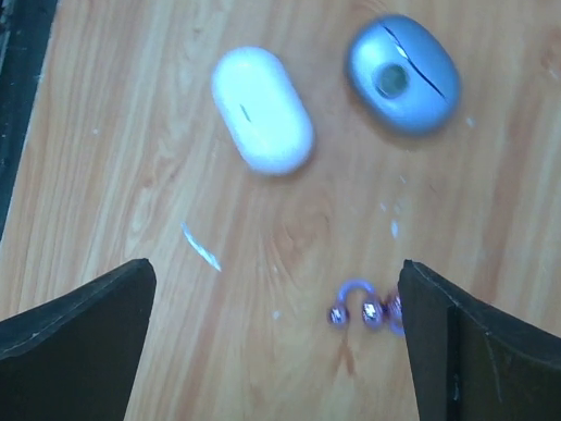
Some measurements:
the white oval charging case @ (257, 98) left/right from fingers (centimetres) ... left by 1.0
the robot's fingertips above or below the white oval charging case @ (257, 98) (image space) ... below
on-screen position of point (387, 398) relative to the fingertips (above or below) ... below
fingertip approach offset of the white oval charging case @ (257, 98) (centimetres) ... 11.2
